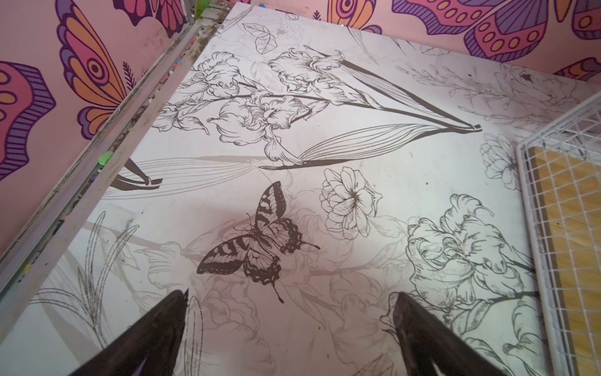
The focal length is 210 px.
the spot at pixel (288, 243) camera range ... 16.9 cm
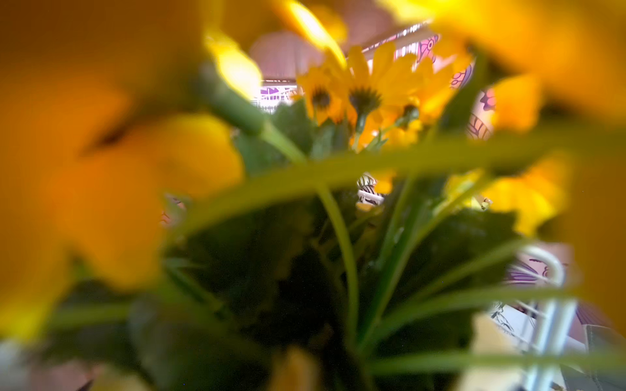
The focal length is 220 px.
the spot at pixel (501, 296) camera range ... 7.5 cm
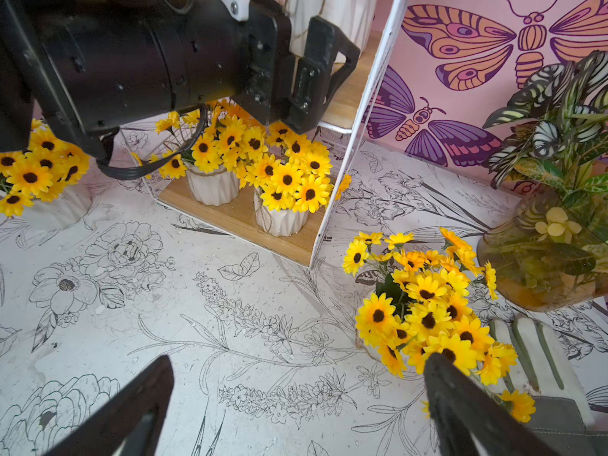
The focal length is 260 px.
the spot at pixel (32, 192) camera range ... 29.8 cm
